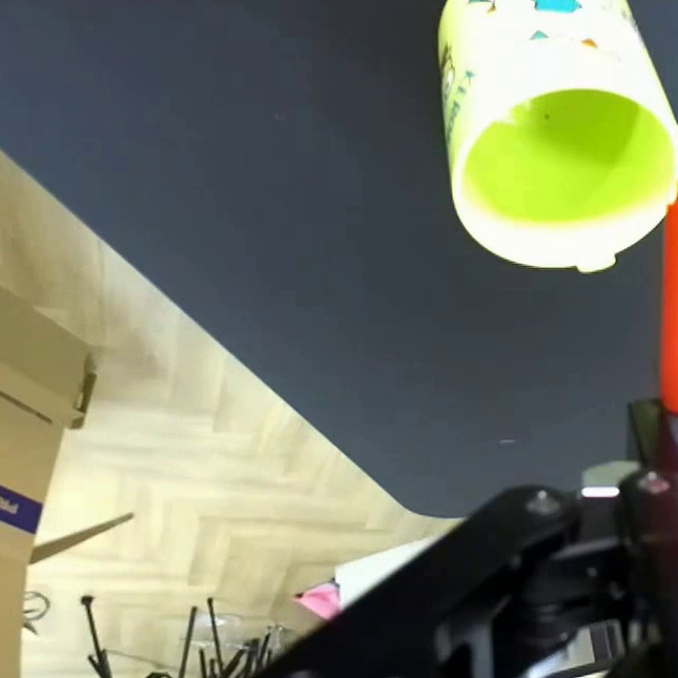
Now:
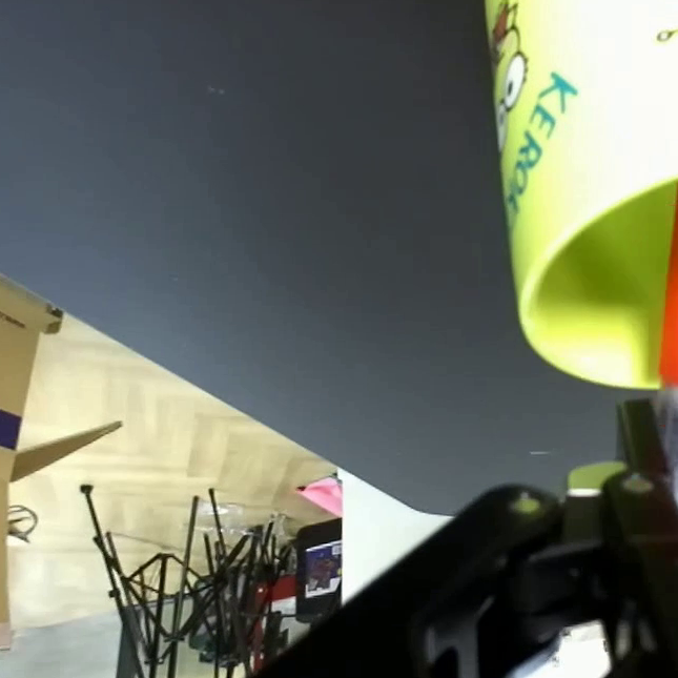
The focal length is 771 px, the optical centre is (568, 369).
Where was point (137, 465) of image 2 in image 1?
[139, 573]
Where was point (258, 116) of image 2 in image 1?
[301, 133]
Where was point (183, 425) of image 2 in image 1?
[187, 528]
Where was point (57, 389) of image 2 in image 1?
[74, 490]
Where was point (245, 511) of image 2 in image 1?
[242, 622]
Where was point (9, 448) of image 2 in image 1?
[30, 532]
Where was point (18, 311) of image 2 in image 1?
[47, 407]
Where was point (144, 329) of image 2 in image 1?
[209, 305]
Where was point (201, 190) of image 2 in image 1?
[261, 188]
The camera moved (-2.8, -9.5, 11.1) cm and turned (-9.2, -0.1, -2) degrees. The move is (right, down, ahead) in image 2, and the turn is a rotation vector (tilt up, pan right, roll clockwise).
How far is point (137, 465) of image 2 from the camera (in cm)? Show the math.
Same point in image 1: (139, 573)
Lens distortion: small
Corrected for the turn = (139, 573) rotated by (9.2, 0.1, 2) degrees = (148, 430)
Shift in y = 430 - 465 = -35 px
Pixels from centre = 430 - 369 = 61 px
Depth = (focal length * move down - pixels from centre * move ahead) / shift = (771 * (-9.5) - 61 * 11.1) / (-35) = (-7324.5 - 677.1) / (-35) = -8001.6 / (-35) = 228.6 cm
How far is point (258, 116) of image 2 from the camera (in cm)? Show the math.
Same point in image 1: (301, 133)
Lens distortion: small
Corrected for the turn = (301, 133) rotated by (9.2, 0.1, 2) degrees = (296, -21)
Shift in y = -21 - 116 = -137 px
Pixels from centre = -21 - 369 = -390 px
Depth = (focal length * move down - pixels from centre * move ahead) / shift = (771 * (-9.5) - (-390) * 11.1) / (-137) = (-7324.5 - (-4329)) / (-137) = -2995.5 / (-137) = 21.9 cm
